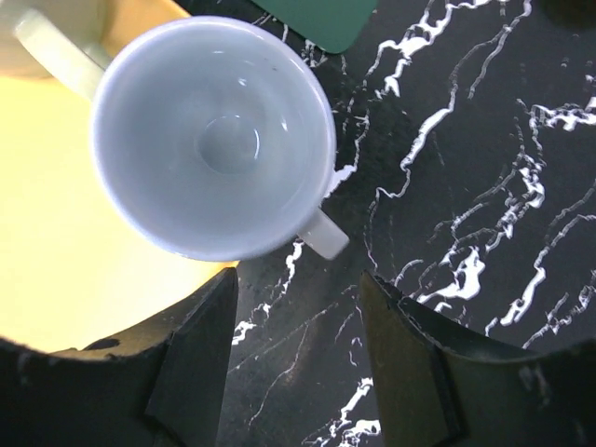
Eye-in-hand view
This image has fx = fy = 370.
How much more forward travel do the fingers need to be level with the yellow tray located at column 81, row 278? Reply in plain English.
Still 4.1 centimetres.

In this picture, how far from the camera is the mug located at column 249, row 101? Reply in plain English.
I'd say 15.1 centimetres.

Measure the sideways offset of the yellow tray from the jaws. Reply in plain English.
I'd say 13.6 centimetres left.

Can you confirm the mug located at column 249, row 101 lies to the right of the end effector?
No

